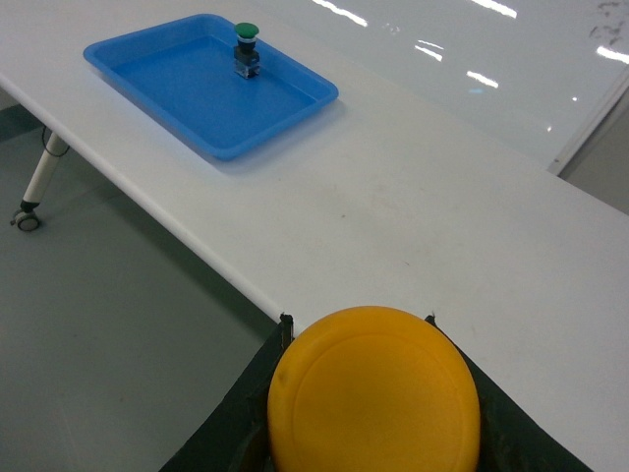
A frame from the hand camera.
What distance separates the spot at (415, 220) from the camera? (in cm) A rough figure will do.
Roughly 52 centimetres.
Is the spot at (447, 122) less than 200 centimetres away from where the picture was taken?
yes
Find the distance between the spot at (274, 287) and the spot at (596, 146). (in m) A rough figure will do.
Roughly 0.57 metres.
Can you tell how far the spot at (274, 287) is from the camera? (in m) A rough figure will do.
Close to 0.42 metres.
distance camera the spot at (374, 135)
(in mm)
Maybe 619 millimetres.
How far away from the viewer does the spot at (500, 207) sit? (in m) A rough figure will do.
Looks like 0.57 metres.
